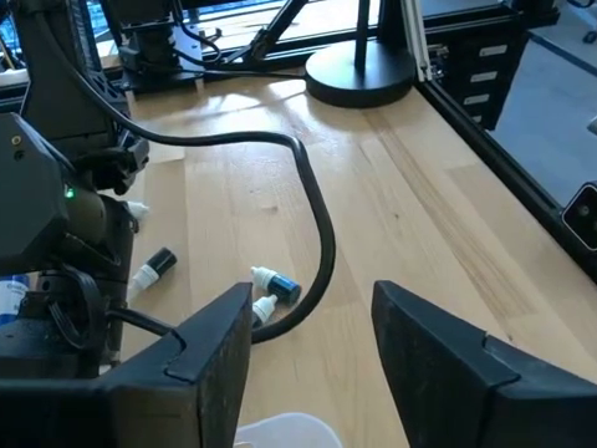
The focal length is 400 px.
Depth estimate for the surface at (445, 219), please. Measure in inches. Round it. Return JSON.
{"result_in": 16}

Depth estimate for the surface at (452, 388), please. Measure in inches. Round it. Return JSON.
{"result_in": 3}

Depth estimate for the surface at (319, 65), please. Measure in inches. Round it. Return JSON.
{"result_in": 23}

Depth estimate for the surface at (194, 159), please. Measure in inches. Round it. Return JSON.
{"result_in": 19}

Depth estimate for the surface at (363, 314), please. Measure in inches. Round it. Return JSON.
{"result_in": 13}

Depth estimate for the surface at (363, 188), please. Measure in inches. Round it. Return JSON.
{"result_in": 17}

